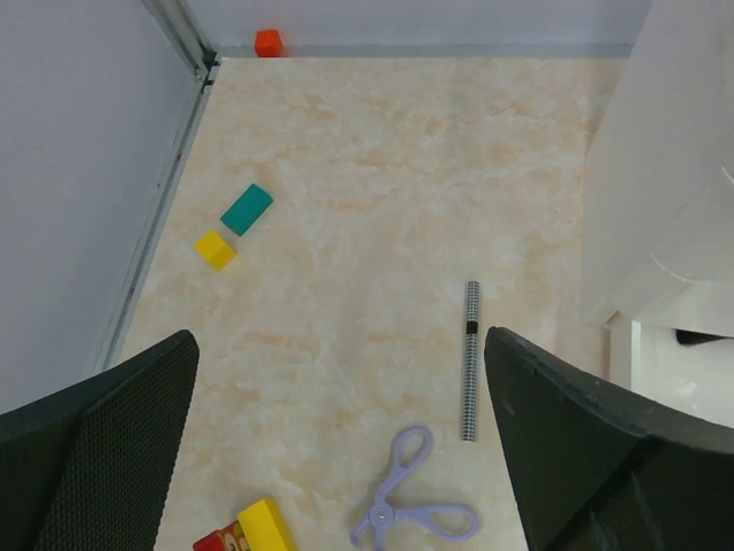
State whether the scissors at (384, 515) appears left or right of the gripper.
Right
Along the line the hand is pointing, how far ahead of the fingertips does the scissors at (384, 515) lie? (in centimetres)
Around 1.8 centimetres
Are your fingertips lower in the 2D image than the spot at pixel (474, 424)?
No
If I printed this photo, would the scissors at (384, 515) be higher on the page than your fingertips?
No
